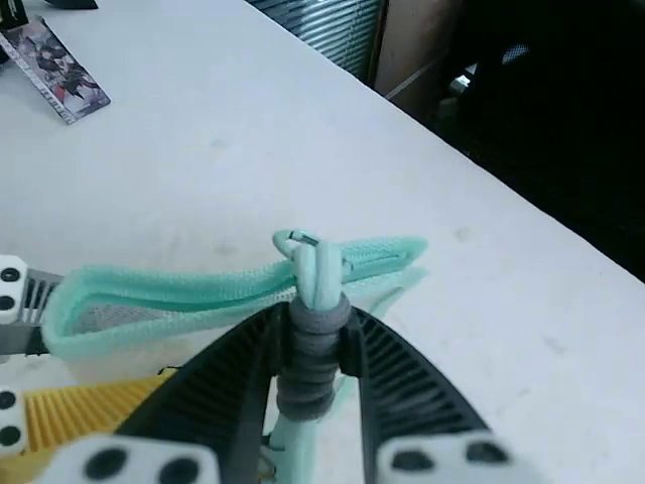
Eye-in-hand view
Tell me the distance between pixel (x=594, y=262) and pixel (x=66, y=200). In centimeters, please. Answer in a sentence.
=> Pixel (x=594, y=262) and pixel (x=66, y=200) sit about 51 centimetres from each other.
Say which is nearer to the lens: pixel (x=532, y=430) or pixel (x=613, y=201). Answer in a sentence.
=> The nearer to the camera, of pixel (x=532, y=430) and pixel (x=613, y=201), is pixel (x=532, y=430).
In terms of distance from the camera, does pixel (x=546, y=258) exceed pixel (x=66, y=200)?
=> Yes.
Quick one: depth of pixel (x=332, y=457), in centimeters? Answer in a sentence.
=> The distance from the camera to pixel (x=332, y=457) is 31 centimetres.
